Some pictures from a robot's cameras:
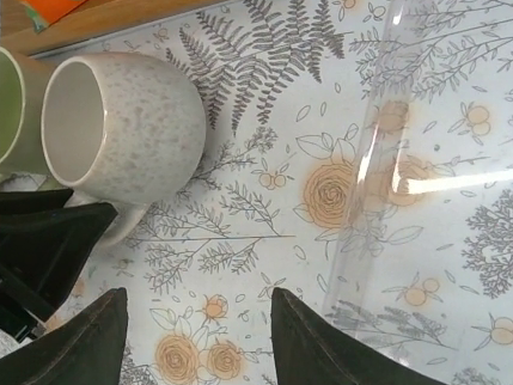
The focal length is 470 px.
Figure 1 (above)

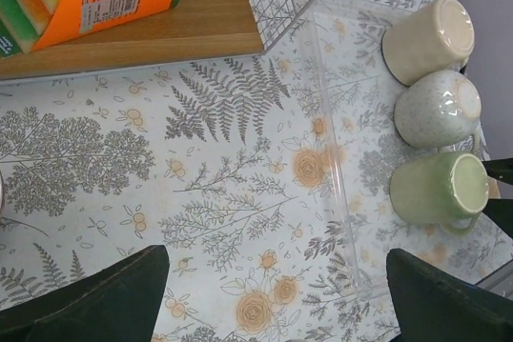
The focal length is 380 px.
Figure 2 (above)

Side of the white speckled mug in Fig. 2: right.
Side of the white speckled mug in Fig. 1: left.
